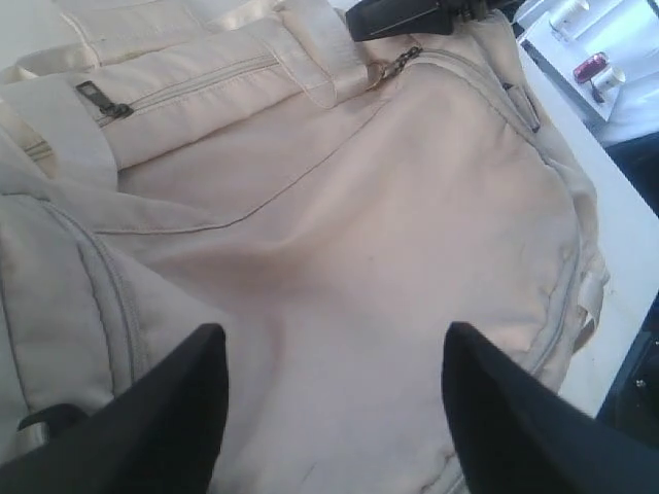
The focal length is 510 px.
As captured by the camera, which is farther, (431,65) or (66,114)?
(431,65)

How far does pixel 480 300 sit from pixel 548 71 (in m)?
1.49

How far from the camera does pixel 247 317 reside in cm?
33.6

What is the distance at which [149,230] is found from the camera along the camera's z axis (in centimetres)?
31.3

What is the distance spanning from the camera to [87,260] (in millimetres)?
195

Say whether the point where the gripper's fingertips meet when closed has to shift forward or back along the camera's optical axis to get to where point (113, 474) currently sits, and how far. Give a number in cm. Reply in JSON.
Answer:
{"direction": "back", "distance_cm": 5.7}

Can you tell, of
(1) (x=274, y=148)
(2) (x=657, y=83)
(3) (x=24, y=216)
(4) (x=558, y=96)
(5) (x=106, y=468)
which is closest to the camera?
(5) (x=106, y=468)

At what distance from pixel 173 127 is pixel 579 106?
1641 mm

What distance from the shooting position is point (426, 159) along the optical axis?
0.41m

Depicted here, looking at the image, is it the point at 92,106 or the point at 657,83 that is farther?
the point at 657,83

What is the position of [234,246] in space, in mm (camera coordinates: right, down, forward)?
(-63, 15, 342)

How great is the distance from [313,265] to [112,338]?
7.73 inches

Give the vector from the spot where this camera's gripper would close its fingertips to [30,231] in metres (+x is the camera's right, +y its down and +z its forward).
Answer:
(-0.108, -0.029, 0.064)

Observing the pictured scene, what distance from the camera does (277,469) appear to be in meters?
0.30

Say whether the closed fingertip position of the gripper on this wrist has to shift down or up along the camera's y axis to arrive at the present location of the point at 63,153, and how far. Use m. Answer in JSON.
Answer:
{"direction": "up", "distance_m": 0.071}

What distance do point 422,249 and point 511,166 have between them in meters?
0.10

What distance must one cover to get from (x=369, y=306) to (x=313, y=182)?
0.10m

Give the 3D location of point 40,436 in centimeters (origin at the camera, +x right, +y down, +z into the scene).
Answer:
(-8.8, 6.5, 15.6)

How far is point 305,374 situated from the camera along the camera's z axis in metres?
0.34

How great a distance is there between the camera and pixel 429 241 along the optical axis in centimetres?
40.5

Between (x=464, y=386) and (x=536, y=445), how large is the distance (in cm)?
3.2

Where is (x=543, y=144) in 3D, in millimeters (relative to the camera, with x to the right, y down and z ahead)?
(170, -63, 403)

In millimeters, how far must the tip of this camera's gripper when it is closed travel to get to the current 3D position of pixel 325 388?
230

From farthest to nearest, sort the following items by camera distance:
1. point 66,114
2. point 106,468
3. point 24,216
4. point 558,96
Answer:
1. point 558,96
2. point 66,114
3. point 24,216
4. point 106,468

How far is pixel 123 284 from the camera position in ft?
0.67

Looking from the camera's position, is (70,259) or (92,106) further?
(92,106)

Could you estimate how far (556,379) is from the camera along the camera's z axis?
0.35 meters
